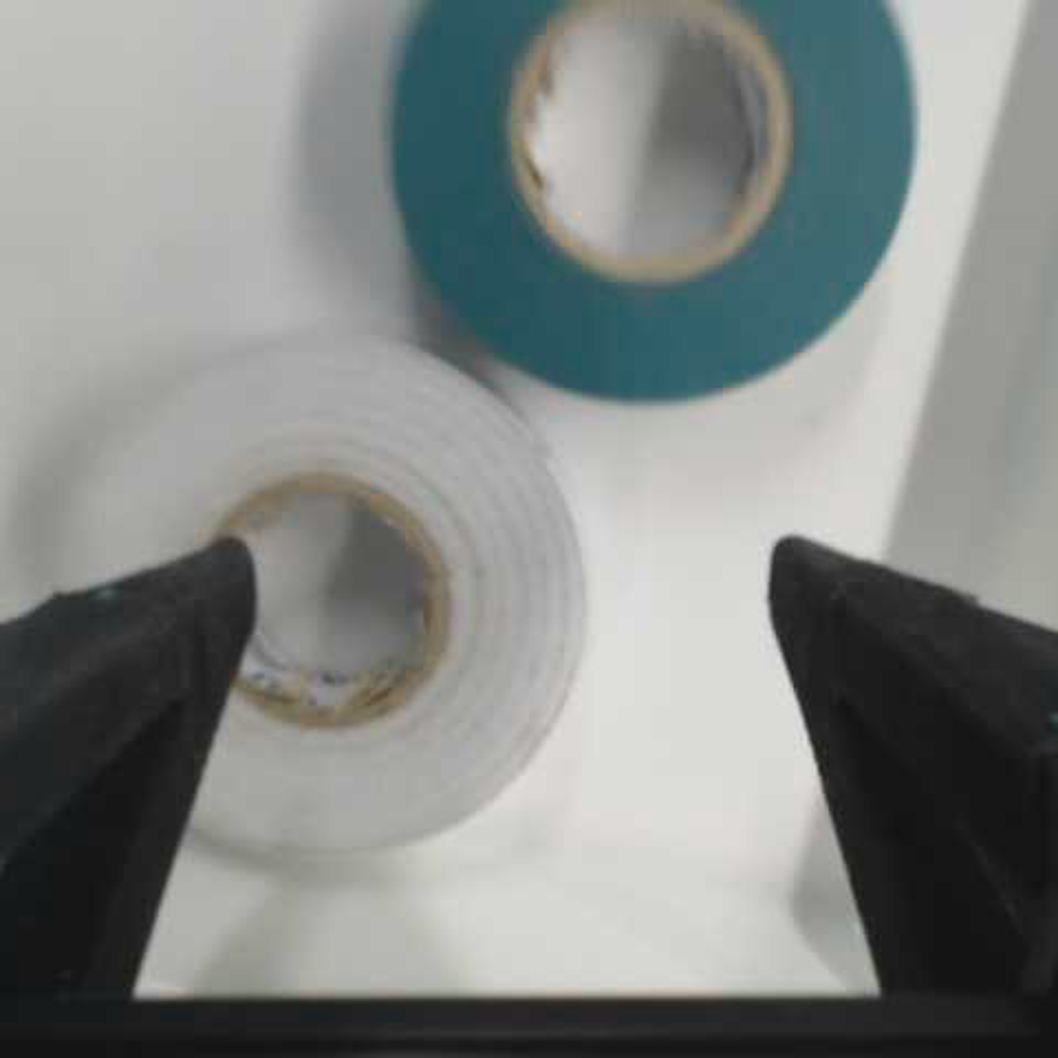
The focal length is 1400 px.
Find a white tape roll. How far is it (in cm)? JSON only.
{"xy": [366, 759], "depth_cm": 21.8}
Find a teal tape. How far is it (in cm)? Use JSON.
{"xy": [596, 336], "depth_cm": 18.7}
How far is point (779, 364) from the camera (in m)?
0.19
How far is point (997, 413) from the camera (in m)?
0.21
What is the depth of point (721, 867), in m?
0.22
